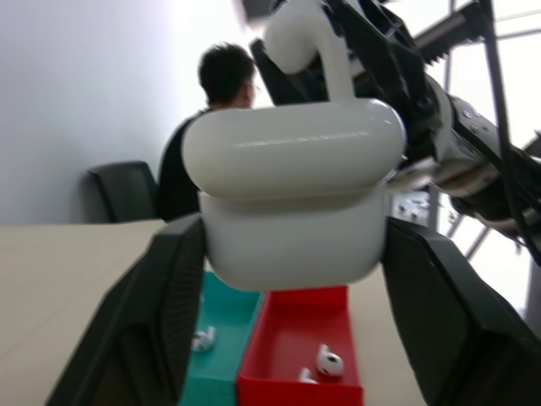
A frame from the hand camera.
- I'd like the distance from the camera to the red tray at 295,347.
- about 33.7 cm
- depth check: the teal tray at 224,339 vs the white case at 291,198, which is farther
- the teal tray
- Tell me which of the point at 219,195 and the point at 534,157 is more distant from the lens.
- the point at 534,157
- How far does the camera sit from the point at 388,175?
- about 8.1 cm
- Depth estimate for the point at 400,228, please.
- about 8.7 cm
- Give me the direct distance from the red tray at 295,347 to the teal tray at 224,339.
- about 7.3 cm
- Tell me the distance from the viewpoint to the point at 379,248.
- about 8.9 cm
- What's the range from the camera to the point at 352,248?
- about 8.6 cm
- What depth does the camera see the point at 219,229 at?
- about 9.0 cm
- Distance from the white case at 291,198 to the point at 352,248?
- about 2.0 cm
